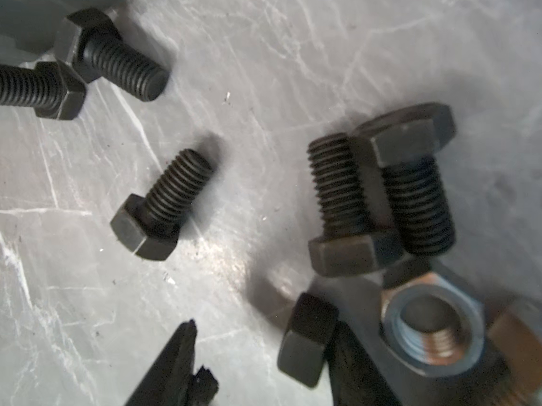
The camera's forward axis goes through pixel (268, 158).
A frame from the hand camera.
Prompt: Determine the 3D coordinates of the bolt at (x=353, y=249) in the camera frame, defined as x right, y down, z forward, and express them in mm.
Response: 22, 21, 77

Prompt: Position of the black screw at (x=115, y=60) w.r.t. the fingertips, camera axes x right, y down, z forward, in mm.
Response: -49, -81, 14

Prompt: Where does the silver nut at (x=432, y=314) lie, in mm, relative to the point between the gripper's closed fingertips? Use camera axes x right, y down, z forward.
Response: 49, -8, -4

